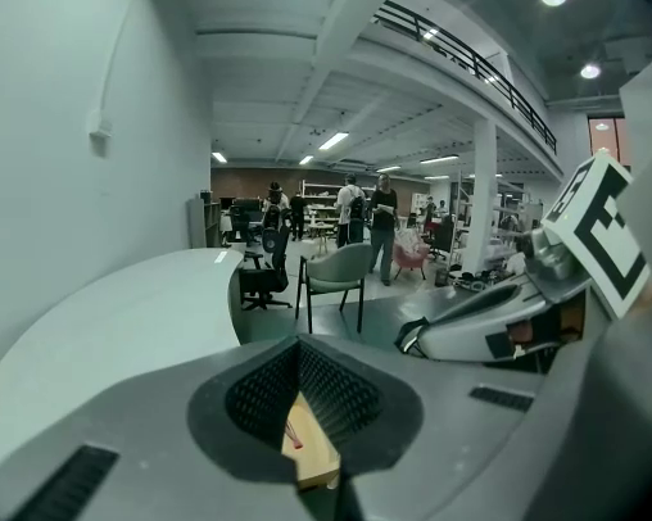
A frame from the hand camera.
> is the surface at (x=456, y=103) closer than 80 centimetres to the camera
no
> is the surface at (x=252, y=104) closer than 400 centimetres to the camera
yes
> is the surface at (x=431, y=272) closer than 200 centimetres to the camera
no
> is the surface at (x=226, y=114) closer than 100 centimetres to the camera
no
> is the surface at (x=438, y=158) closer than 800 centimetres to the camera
yes
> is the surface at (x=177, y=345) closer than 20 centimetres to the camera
no
